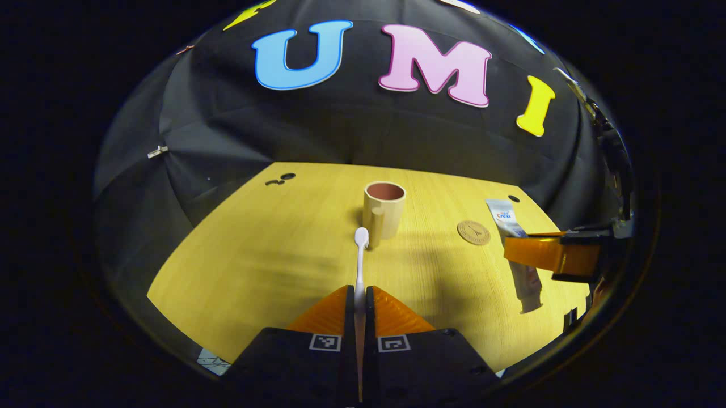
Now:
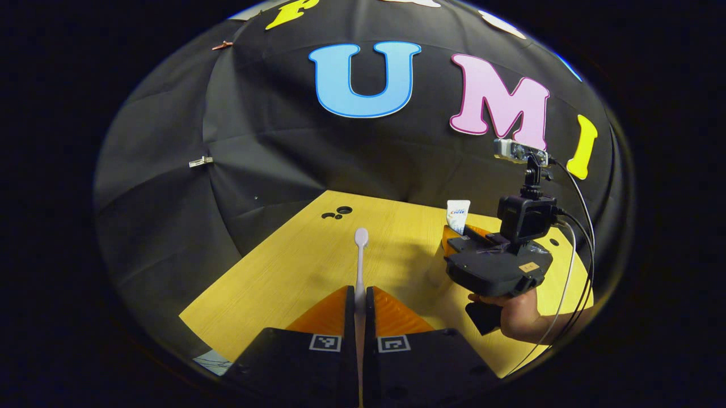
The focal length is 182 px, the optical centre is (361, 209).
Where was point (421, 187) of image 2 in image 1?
[362, 148]
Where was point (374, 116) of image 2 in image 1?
[306, 85]
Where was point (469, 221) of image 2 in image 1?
[414, 178]
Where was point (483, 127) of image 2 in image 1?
[414, 84]
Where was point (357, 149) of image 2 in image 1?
[294, 118]
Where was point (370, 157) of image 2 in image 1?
[307, 124]
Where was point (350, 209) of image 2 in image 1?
[294, 175]
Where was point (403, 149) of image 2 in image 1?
[337, 113]
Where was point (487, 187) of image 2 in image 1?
[427, 143]
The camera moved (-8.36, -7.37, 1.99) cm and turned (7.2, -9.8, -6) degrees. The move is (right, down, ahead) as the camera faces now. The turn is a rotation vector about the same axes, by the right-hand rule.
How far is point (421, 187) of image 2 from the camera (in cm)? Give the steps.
In image 1: (362, 148)
Lens distortion: too large to triangulate
Estimated depth ≈ 58.9 cm
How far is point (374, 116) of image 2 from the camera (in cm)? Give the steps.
In image 1: (306, 85)
Lens distortion: too large to triangulate
Estimated depth ≈ 47.1 cm
